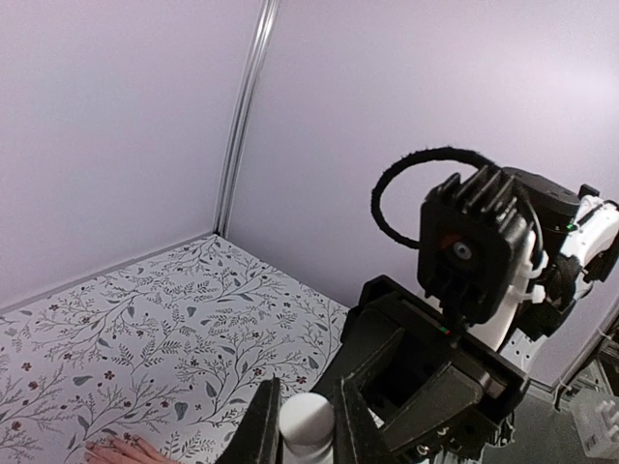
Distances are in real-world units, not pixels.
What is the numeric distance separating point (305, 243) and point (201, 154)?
34.6 centimetres

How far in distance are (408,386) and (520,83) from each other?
2.090 feet

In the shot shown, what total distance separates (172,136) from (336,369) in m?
0.684

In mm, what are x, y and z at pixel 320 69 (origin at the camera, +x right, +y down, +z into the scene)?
(33, -370, 711)

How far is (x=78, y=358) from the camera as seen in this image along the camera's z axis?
1.334ft

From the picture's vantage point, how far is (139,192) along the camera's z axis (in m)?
0.657

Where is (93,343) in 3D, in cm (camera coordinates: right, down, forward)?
(-35.3, 19.2, 44.4)

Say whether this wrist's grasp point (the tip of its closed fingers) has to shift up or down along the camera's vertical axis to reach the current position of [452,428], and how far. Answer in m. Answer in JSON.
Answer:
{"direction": "down", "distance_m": 0.034}

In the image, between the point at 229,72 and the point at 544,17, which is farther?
the point at 229,72

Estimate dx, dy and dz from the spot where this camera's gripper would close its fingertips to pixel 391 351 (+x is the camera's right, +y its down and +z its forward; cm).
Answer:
(3.8, 0.4, 4.5)

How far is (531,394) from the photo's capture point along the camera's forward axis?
574mm

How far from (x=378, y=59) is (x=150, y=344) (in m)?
0.718

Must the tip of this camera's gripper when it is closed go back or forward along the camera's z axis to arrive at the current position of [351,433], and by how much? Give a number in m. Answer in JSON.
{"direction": "back", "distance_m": 0.029}

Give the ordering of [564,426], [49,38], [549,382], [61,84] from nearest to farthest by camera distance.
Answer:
[49,38] < [61,84] < [564,426] < [549,382]

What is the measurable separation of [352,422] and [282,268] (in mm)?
826

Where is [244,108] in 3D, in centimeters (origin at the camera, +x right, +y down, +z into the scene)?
(-16.4, -31.2, 81.8)

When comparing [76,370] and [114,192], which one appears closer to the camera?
[76,370]

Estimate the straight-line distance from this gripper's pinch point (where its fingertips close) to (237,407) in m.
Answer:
0.419

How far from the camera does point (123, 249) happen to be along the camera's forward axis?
670 millimetres

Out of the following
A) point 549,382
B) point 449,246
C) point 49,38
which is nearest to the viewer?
point 449,246

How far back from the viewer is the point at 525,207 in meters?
0.085

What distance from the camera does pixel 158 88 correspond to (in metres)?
0.587

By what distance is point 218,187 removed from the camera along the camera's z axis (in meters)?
0.891

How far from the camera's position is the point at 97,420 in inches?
13.05

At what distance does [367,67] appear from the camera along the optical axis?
659mm

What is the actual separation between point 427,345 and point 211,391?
0.423 m

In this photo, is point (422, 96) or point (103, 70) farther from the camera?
point (422, 96)
